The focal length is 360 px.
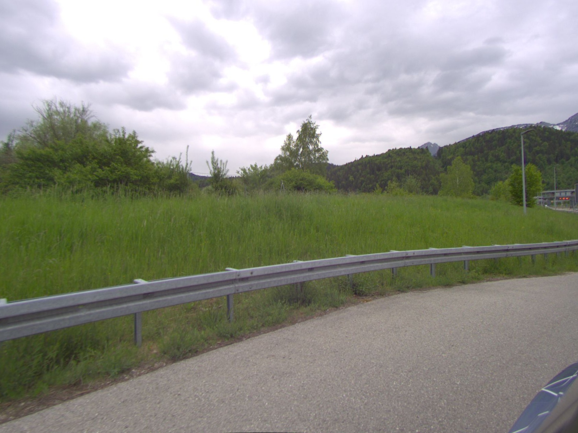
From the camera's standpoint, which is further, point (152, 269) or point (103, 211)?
point (103, 211)

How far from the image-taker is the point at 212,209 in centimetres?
970

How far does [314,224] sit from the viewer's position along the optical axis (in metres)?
10.4

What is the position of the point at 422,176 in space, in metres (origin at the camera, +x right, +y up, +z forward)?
(15.35, 4.45, 42.44)

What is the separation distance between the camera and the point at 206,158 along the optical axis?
54.7 ft

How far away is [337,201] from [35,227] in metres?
12.3

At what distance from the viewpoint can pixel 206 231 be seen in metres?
8.49

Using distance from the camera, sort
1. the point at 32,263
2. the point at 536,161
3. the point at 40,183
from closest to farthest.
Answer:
1. the point at 32,263
2. the point at 40,183
3. the point at 536,161

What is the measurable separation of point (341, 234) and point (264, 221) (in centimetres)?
228

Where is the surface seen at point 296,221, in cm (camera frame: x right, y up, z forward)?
(21, -15, 1066)

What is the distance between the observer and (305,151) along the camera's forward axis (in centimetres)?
4417

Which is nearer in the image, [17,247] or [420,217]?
[17,247]

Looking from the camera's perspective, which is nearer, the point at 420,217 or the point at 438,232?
the point at 438,232

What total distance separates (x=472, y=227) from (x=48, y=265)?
15139 mm

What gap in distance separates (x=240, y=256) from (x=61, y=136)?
9687mm

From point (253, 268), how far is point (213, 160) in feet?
34.0

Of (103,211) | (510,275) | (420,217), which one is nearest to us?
(103,211)

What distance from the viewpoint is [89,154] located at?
40.6ft

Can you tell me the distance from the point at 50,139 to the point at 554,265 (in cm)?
1679

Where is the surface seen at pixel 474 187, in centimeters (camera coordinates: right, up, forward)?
(3094, 461, 6214)

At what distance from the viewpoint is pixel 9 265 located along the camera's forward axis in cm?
506

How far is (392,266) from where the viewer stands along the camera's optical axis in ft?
23.0

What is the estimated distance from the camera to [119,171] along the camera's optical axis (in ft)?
40.5
